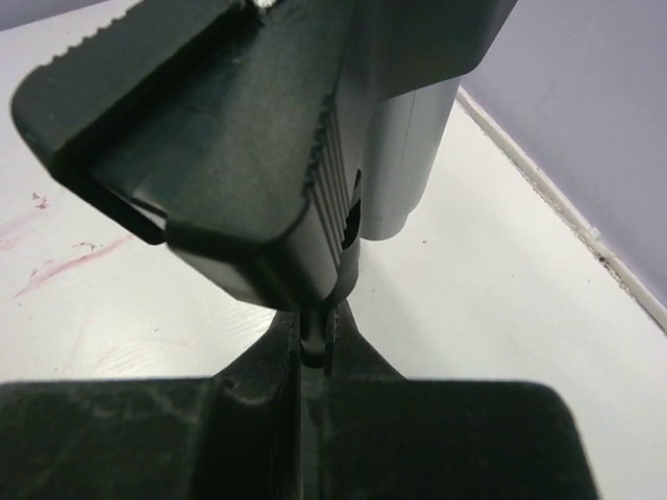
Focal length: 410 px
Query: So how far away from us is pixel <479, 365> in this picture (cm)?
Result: approx. 30.0cm
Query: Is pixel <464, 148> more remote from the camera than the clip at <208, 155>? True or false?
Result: true
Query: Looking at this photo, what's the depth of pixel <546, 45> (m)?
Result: approx. 0.325m
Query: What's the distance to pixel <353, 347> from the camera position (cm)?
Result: approx. 9.6cm
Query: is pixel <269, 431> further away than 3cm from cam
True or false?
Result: true
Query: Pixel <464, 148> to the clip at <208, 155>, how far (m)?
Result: approx. 0.376m
